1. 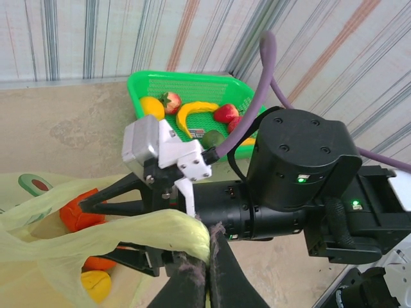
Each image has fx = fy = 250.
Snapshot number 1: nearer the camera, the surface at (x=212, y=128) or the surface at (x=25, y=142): the surface at (x=25, y=142)
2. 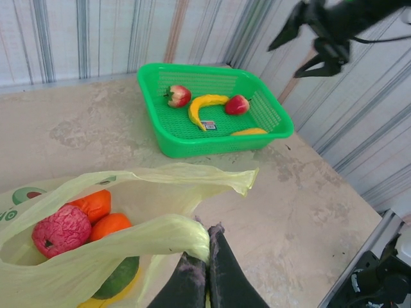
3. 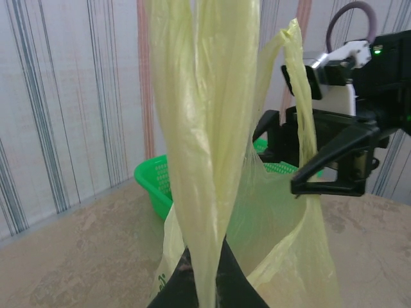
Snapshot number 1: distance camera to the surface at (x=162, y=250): 18.9 cm
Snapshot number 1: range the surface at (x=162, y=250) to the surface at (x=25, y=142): 44.1 cm
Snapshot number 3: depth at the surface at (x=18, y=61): 41.9 cm
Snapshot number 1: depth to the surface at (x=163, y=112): 61.5 cm
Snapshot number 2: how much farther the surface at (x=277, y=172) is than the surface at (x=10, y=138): 18.6 cm
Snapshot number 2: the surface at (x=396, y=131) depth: 66.1 cm
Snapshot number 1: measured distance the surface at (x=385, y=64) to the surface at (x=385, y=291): 53.7 cm
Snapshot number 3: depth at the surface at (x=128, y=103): 62.8 cm
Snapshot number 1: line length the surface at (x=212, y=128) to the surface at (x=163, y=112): 16.0 cm
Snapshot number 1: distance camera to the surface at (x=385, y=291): 43.4 cm
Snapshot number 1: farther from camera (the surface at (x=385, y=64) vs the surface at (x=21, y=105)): the surface at (x=385, y=64)
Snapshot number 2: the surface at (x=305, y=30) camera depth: 76.0 cm
